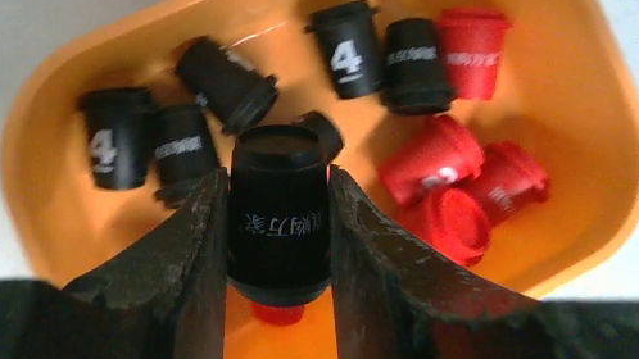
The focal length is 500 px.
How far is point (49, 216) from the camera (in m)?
0.190
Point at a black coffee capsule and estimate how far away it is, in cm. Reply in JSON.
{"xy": [277, 203], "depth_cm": 12.4}
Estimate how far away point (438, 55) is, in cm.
23.2
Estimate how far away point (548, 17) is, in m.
0.228
